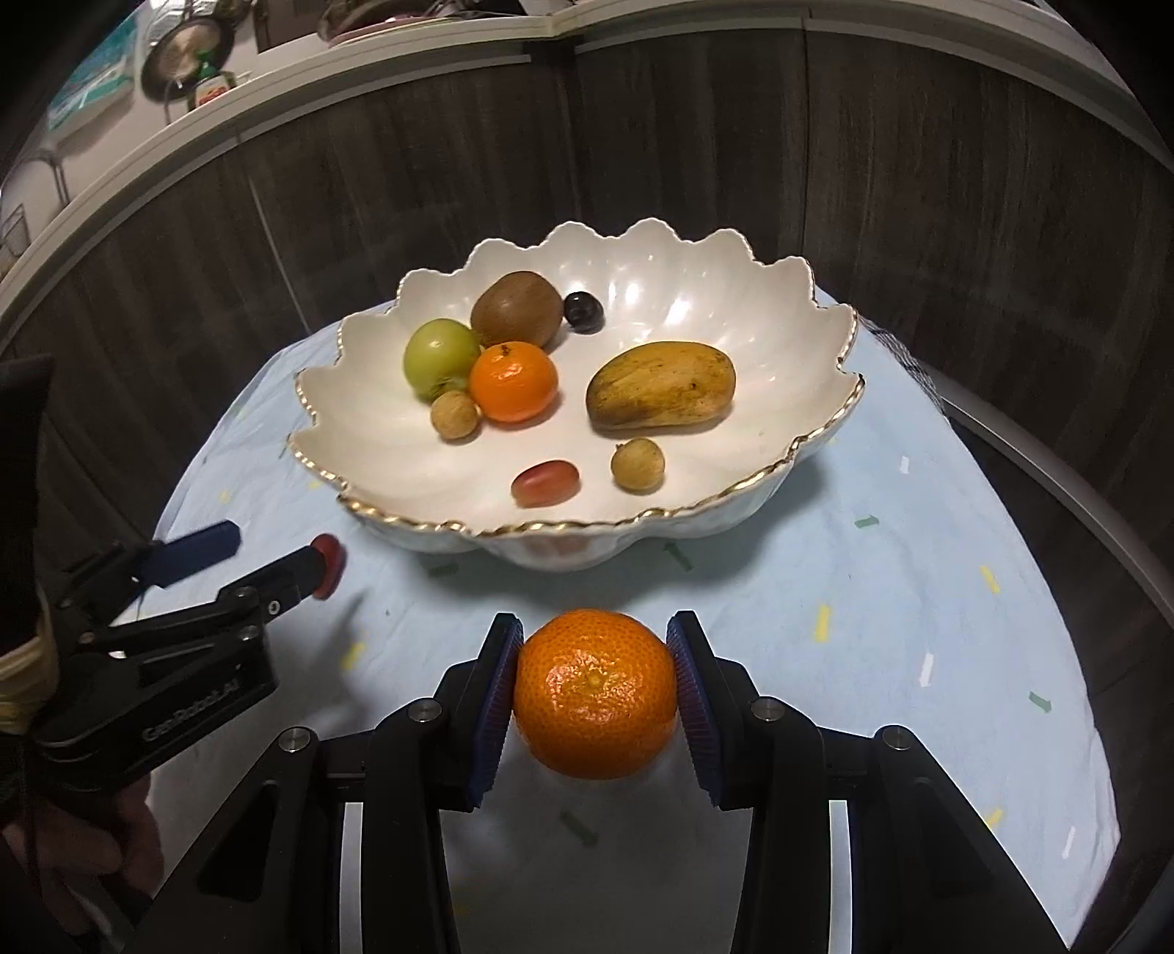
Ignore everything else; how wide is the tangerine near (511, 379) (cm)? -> Something like 4.7 cm.
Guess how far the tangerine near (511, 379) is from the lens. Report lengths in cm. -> Looks like 21.8 cm.
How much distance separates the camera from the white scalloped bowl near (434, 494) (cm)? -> Estimated at 20.5 cm.
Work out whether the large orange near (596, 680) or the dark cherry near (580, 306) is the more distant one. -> That would be the dark cherry.
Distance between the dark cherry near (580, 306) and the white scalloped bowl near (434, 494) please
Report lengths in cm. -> Straight line: 16.3 cm.
